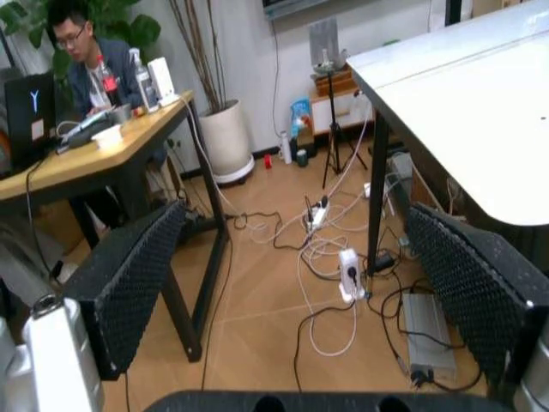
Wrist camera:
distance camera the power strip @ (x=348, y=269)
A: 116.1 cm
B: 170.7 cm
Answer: A
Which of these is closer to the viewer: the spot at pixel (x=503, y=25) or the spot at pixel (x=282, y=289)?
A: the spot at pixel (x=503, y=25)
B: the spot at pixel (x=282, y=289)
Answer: A
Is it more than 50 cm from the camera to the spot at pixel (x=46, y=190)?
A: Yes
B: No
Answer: A
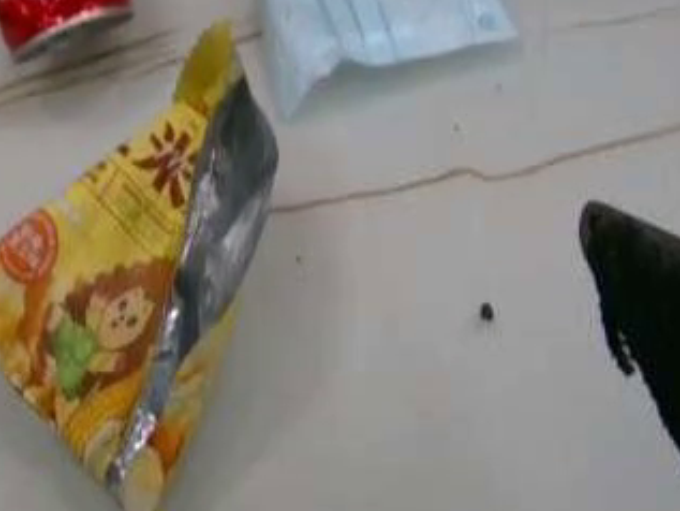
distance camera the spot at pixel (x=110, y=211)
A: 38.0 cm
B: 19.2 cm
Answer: B
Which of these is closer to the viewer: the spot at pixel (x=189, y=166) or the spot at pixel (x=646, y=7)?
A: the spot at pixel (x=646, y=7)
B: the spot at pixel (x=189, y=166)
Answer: B
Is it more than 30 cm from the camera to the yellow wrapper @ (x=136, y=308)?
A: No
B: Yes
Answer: A
